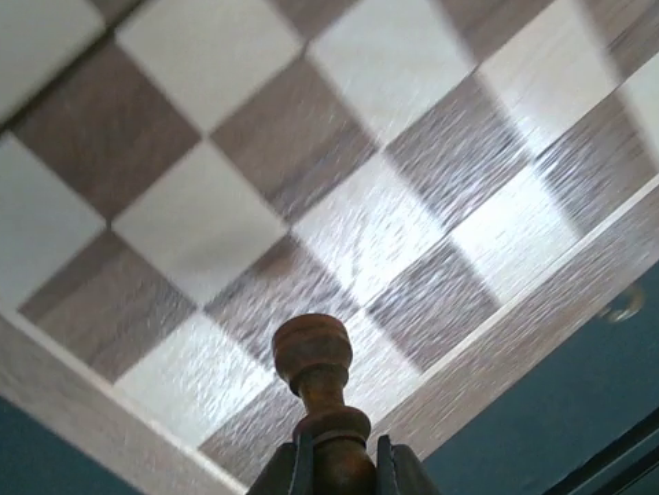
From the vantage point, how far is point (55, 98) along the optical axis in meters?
0.118

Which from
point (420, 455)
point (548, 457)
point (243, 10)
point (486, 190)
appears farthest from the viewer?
point (548, 457)

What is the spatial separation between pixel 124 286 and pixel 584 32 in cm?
13.2

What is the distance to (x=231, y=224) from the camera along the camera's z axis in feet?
0.438

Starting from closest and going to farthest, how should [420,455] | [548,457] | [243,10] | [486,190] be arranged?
[243,10] → [486,190] → [420,455] → [548,457]

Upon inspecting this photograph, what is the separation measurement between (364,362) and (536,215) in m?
0.064

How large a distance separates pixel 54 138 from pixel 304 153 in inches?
2.18

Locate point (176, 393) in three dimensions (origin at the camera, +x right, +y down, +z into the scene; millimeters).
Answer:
(-41, 39, 143)

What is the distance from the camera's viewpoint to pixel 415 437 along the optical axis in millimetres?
164

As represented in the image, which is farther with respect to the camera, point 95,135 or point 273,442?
point 273,442

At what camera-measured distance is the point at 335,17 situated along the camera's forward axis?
0.411 feet

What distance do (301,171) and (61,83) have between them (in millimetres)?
55

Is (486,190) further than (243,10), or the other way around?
(486,190)

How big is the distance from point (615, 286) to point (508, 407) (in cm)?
6.3

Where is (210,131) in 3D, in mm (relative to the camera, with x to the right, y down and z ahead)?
(-27, -27, 126)

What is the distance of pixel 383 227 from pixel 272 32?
0.054m

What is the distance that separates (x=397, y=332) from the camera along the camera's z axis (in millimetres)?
152

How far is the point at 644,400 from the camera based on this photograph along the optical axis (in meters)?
0.210

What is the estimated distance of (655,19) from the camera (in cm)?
14.1

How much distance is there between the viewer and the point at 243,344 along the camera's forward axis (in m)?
0.143

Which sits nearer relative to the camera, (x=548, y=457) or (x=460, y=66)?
(x=460, y=66)

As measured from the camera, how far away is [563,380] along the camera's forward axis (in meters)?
0.198

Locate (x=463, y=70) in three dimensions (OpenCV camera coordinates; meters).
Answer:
(0.033, -0.043, 0.135)
